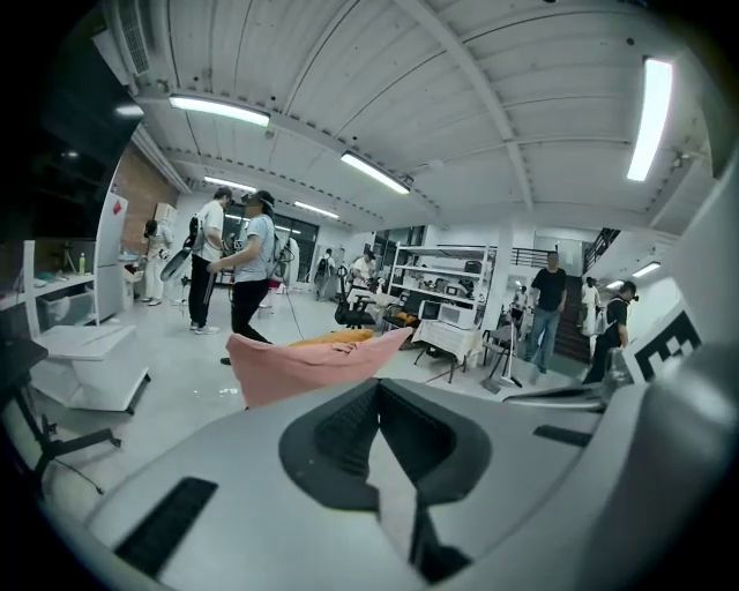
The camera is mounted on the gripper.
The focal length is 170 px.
<question>In this picture, how far from the camera is the spot at (x=265, y=391), in m? Return JSON.</question>
<answer>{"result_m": 0.40}</answer>
<question>What's the distance from my viewpoint to the spot at (x=450, y=179), in m? Return JSON.</question>
<answer>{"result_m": 2.38}</answer>
<question>What is the direct line distance between the spot at (x=378, y=314) and the pink cloth at (x=307, y=364), in m? Return JSON.</question>
<answer>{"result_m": 3.00}</answer>
<question>hey which is further back, the spot at (x=457, y=252) or the pink cloth at (x=307, y=364)
Return JSON.</question>
<answer>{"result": "spot at (x=457, y=252)"}</answer>
<question>Let me know the depth of the spot at (x=378, y=314). Measure in m. Return JSON.</question>
<answer>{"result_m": 3.34}</answer>
